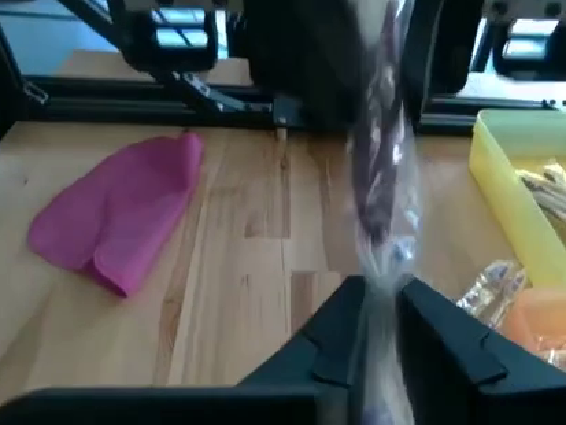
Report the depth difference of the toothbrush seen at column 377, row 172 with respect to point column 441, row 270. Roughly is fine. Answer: -306 millimetres
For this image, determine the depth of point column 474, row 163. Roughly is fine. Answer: 499 millimetres
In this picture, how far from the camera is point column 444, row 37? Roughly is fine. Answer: 150 millimetres
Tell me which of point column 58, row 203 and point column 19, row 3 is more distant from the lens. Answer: point column 19, row 3
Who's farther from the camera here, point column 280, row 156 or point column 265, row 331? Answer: point column 280, row 156
